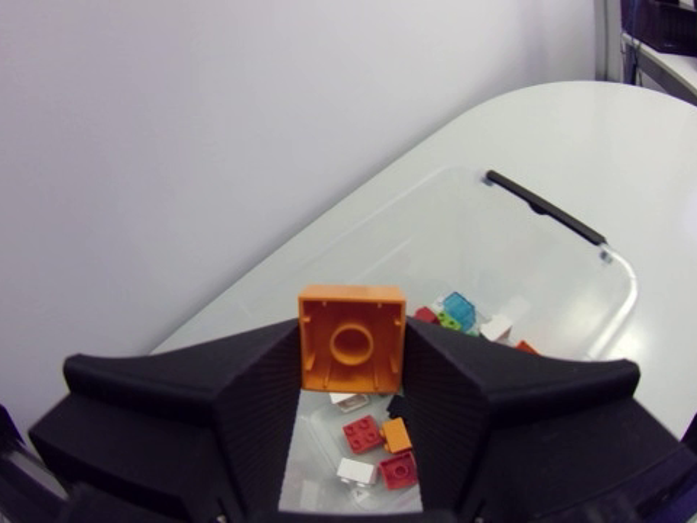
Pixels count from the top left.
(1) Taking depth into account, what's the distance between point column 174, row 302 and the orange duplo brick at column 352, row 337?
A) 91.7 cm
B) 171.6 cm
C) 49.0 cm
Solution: C)
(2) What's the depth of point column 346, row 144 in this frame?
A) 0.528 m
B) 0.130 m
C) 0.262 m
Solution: A)
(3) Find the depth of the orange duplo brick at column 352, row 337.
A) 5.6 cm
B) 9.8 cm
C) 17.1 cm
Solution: B)
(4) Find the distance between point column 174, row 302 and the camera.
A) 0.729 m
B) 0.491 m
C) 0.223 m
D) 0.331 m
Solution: B)
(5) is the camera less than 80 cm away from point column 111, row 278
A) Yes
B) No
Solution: A)
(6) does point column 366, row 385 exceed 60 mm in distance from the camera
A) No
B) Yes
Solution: B)
